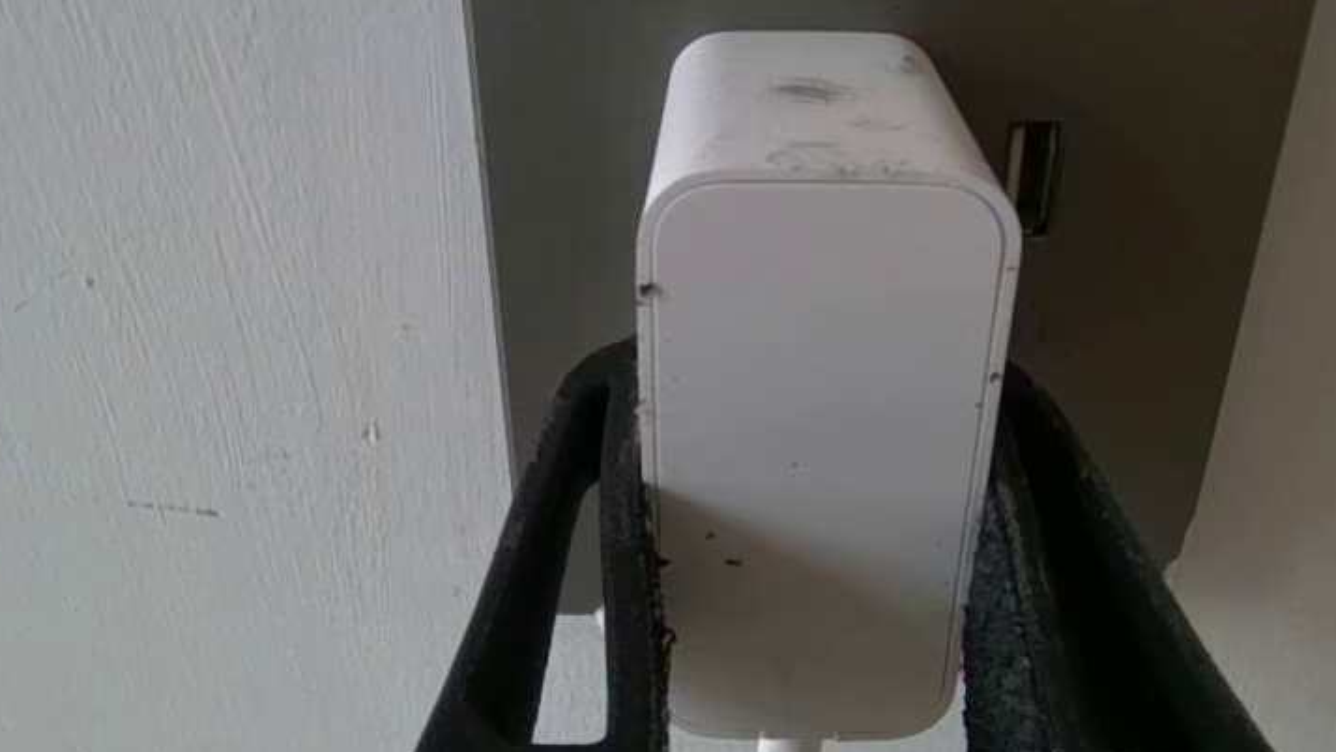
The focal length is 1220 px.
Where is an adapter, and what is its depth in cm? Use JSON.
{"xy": [826, 380], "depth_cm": 10.0}
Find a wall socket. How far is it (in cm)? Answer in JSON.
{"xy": [1179, 116], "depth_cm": 13.0}
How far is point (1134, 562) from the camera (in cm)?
9.5
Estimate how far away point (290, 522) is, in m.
0.174
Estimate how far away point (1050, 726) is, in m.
0.082
